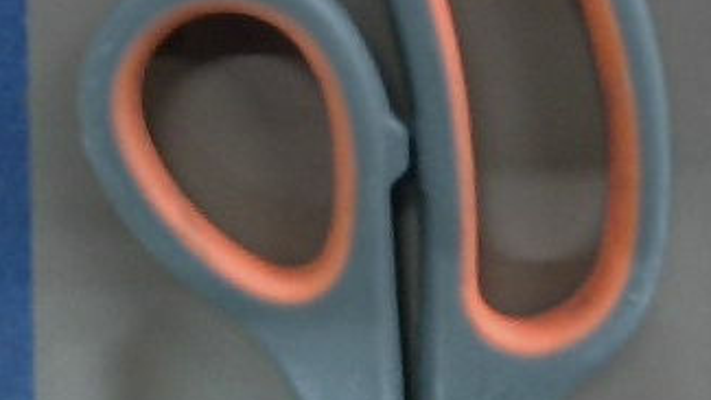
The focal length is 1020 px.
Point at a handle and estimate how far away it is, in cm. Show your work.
Location: (497, 370)
Opposite edges: (422, 227), (667, 212)
Apparent size = sqrt((667 - 422)**2 + (227 - 212)**2) = 245 px
True size ~ 3.6 cm
Depth = focal length * true size / apparent size = 1020 * 3.6 / 245 = 15.0 cm
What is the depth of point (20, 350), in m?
0.151
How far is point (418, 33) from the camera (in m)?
0.140
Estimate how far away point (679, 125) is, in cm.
14.7
